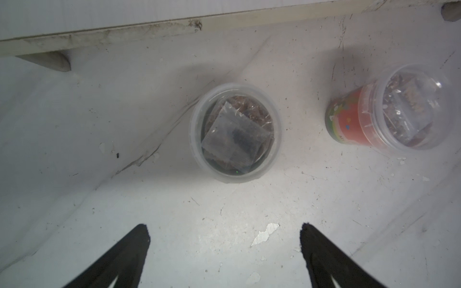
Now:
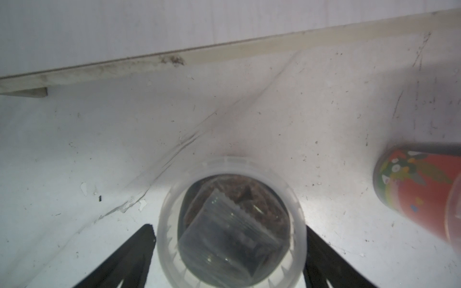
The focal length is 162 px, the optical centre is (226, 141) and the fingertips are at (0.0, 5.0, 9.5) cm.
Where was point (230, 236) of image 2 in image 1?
[237, 134]
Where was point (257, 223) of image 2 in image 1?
[254, 122]
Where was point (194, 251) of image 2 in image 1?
[214, 147]
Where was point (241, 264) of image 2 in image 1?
[244, 152]
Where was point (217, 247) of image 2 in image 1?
[229, 143]
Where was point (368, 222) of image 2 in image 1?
[326, 153]
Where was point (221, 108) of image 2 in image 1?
[218, 77]
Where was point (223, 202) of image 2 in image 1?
[232, 111]
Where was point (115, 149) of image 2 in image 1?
[131, 112]
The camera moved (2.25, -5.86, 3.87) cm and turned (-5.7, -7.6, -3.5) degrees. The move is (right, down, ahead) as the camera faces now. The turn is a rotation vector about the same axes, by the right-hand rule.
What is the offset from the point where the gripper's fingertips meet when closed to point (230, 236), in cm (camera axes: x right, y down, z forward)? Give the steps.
In image 1: (237, 134)
Lens distortion: small
Corrected for the turn = (237, 134) rotated by (5.7, 7.6, 3.5) degrees = (260, 119)
Parallax in y = 119 - 236 = -117 px
Pixels from centre = 119 - 141 = -22 px
Depth = (focal length × move down - pixels from centre × move ahead) / parallax = (162 × (-5.86) - (-22) × 3.87) / (-117) = (-949.32 - (-85.14)) / (-117) = -864.18 / (-117) = 7.4 cm
Right of the camera ≈ 0.2 cm
Down from the camera ≈ 4.0 cm
Offset = (right, down, depth) - fingertips = (0.2, 4.0, 7.4) - (0.0, 5.0, 9.5) = (0.2, -1.0, -2.1) cm
Between the fingers? no
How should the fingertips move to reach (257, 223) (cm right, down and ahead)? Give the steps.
In image 1: (254, 122)
Lens distortion: small
Corrected for the turn = (254, 122) rotated by (5.7, 7.6, 3.5) degrees = (279, 107)
Parallax in y = 107 - 223 = -116 px
Pixels from centre = 107 - 141 = -34 px
Depth = (focal length × move down - pixels from centre × move ahead) / parallax = (162 × (-5.86) - (-34) × 3.87) / (-116) = (-949.32 - (-131.58)) / (-116) = -817.74 / (-116) = 7.0 cm
Right of the camera ≈ 1.3 cm
Down from the camera ≈ 3.3 cm
Offset = (right, down, depth) - fingertips = (1.3, 3.3, 7.0) - (0.0, 5.0, 9.5) = (1.3, -1.7, -2.5) cm
Between the fingers? no
